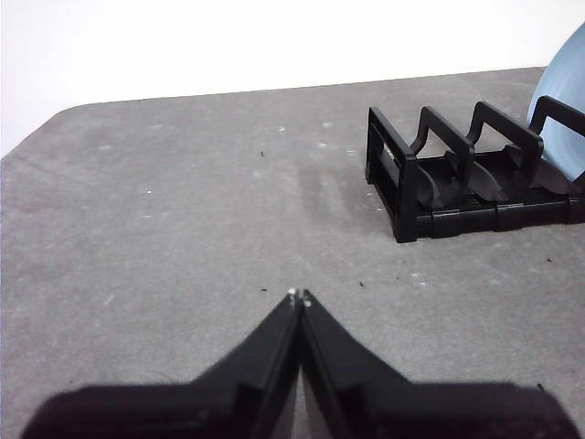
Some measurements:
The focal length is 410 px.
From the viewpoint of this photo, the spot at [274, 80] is 75.5 cm away.
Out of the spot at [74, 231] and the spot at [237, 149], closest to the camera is the spot at [74, 231].
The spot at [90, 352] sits 26.9 cm from the camera.
